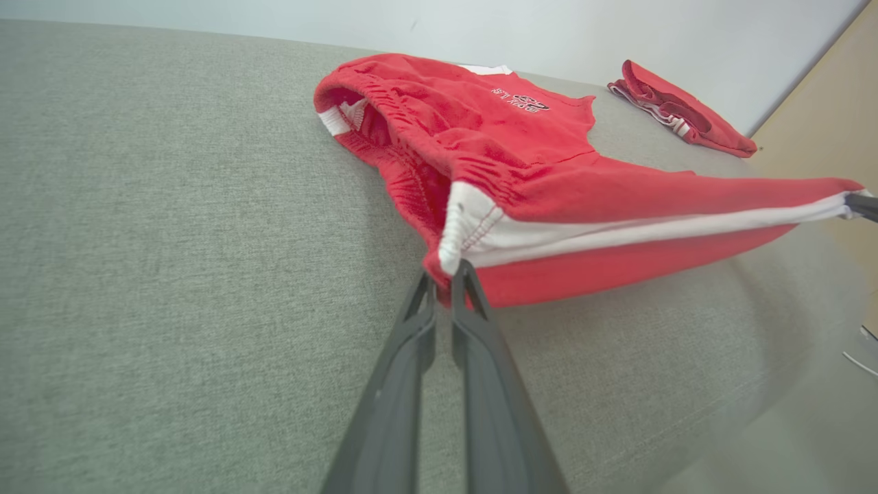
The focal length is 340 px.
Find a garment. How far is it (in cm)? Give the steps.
Pixel: (654, 95)
Edge pixels: (623, 74), (747, 156)
Apparent span = sqrt((747 - 623)^2 + (156 - 74)^2) = 149 px
Actual span: about 23.2 cm
Depth = focal length * actual span / apparent span = 340 * 23.2 / 149 = 52.9 cm
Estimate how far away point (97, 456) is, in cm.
10.6
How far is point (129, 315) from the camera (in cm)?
13.5
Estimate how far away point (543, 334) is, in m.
0.187
